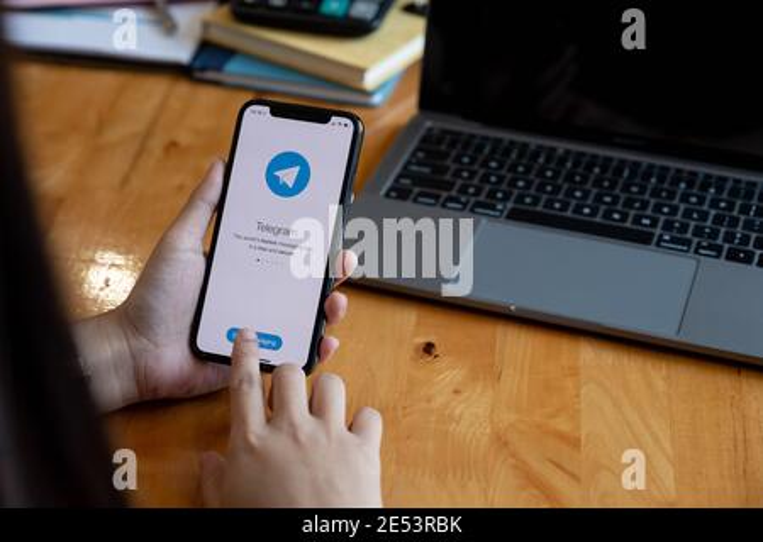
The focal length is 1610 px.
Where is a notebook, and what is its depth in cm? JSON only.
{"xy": [278, 78], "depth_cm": 123.4}
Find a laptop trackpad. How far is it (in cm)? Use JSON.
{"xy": [582, 278], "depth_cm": 99.5}
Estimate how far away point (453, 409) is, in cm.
93.7
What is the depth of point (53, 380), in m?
0.666
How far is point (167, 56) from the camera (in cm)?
126.0
